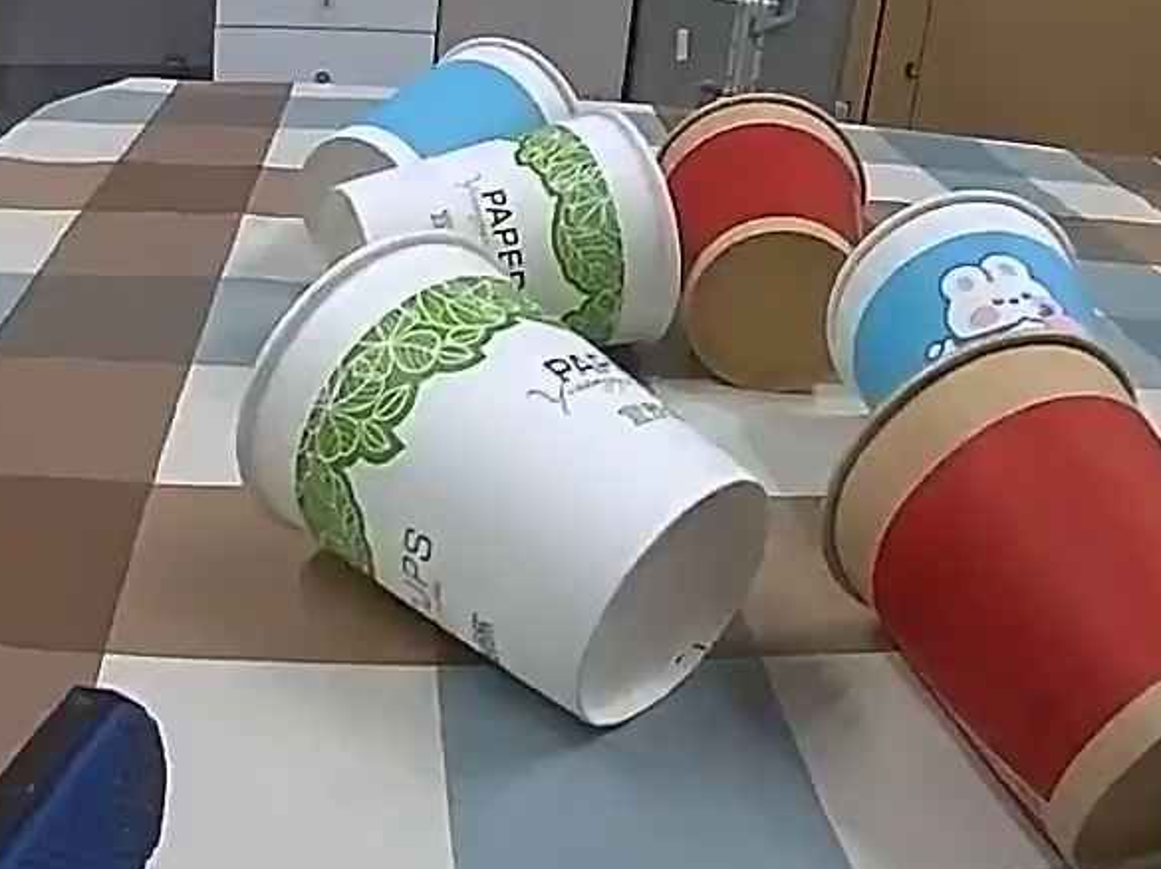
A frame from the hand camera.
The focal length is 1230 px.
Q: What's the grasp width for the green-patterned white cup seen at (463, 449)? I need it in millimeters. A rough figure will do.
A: 66
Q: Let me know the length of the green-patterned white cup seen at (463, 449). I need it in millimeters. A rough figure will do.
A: 115
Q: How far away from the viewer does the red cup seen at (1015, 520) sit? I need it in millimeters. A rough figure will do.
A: 227
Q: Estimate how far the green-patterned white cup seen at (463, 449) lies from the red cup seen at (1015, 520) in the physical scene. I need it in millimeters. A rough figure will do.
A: 107
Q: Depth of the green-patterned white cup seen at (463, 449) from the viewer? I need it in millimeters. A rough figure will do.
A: 235
